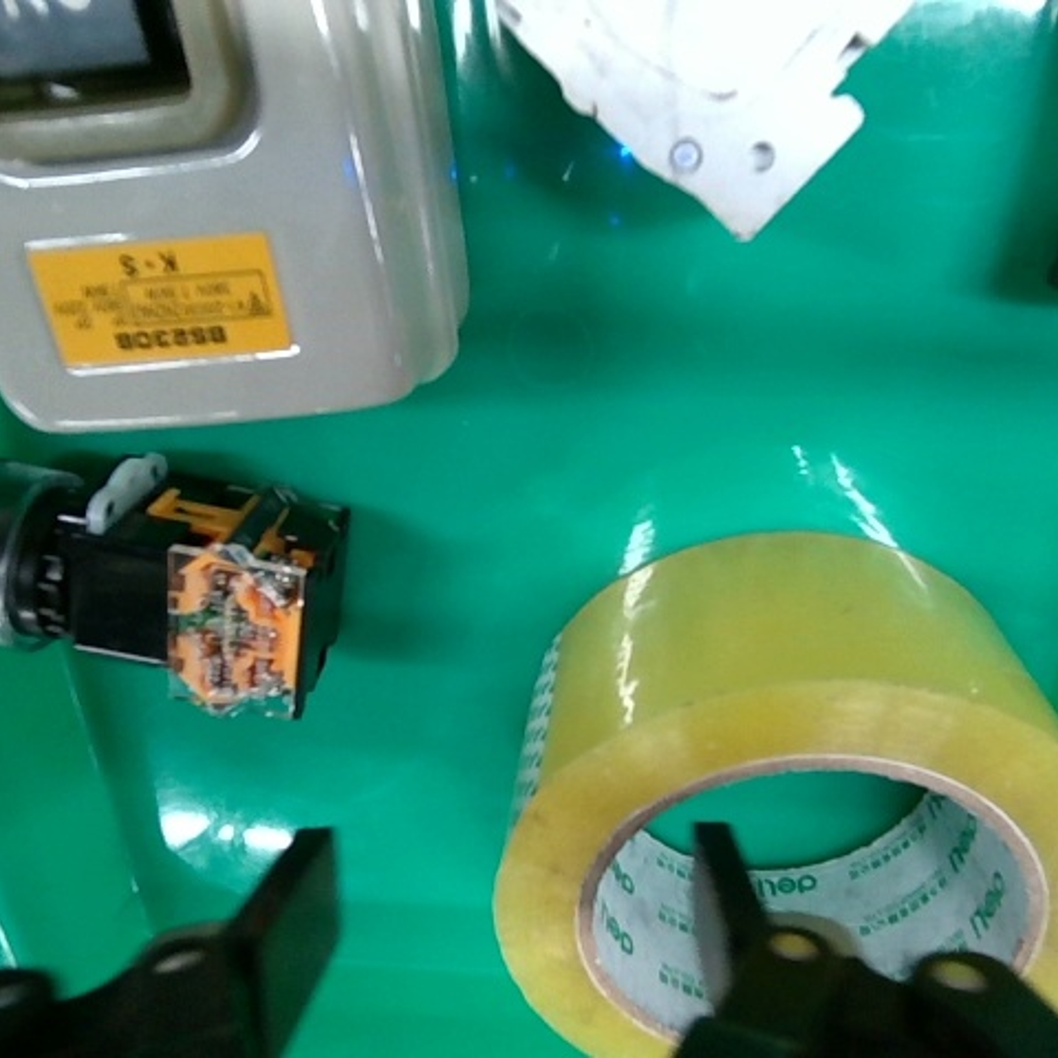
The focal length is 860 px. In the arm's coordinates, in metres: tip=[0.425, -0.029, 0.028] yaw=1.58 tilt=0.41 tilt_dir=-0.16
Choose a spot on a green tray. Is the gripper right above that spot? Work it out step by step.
Green tray: at (662, 386)
Spot straight below the gripper: (515, 861)
Gap right in the picture: about 0.027 m
Gap up in the picture: about 0.083 m
Picture right, in the arm's axes = (cos(yaw), sin(yaw)) = (cos(1.58), sin(1.58)) = (-0.009, 1.000)
Picture up, in the arm's axes = (-sin(yaw), cos(yaw)) = (-1.000, -0.009)
Move = gap right * picture right + gap up * picture up = 0.027 * (-0.009, 1.000) + 0.083 * (-1.000, -0.009) = (-0.083, 0.026) m
Goal = tip + move = (0.425, -0.029) + (-0.083, 0.026) = (0.342, -0.003) m
Length of the move = sqrt((-0.083)^2 + 0.026^2) = 0.087 m
Lined up (within 0.02 m)? 0.087 >= 0.02, so no
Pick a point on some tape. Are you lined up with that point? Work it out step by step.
Tape: at (774, 651)
Spot straight below the gripper: (515, 861)
Gap right in the picture: about 0.044 m
Gap up in the picture: about 0.051 m
Picture right, in the arm's axes = (cos(yaw), sin(yaw)) = (cos(1.58), sin(1.58)) = (-0.009, 1.000)
Picture up, in the arm's axes = (-sin(yaw), cos(yaw)) = (-1.000, -0.009)
Move = gap right * picture right + gap up * picture up = 0.044 * (-0.009, 1.000) + 0.051 * (-1.000, -0.009) = (-0.051, 0.044) m
Goal = tip + move = (0.425, -0.029) + (-0.051, 0.044) = (0.374, 0.015) m
Length of the move = sqrt((-0.051)^2 + 0.044^2) = 0.067 m
Lined up (within 0.02 m)? 0.067 >= 0.02, so no
